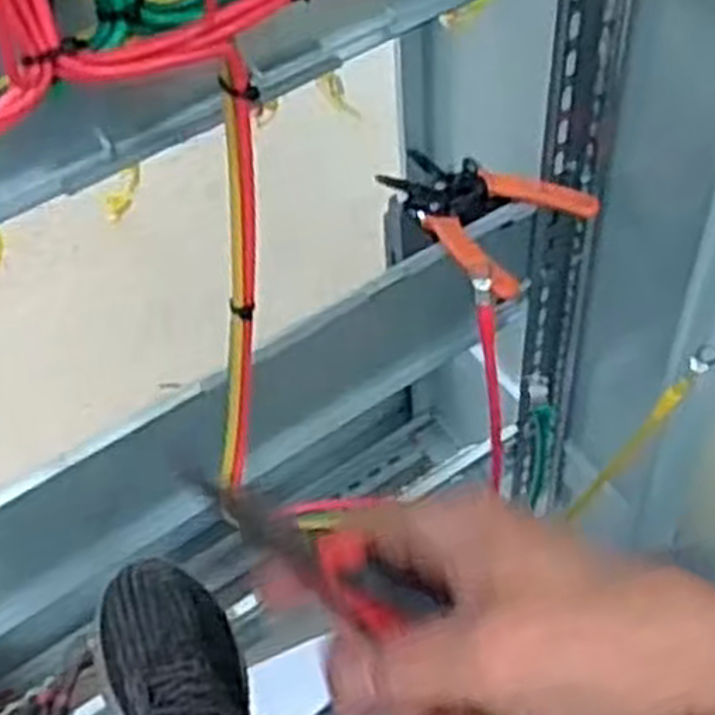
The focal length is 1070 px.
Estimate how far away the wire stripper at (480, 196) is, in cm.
76.9
